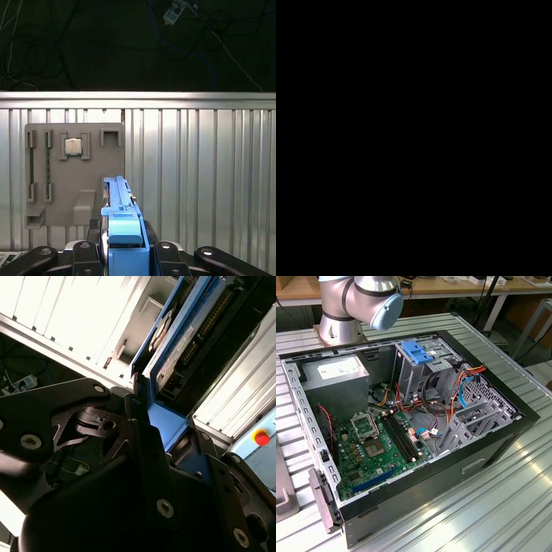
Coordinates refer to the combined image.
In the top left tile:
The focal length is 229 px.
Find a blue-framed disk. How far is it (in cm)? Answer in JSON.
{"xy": [118, 198], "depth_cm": 17.7}
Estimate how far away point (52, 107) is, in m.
0.48
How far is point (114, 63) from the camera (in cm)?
128.9
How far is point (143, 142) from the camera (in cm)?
48.4
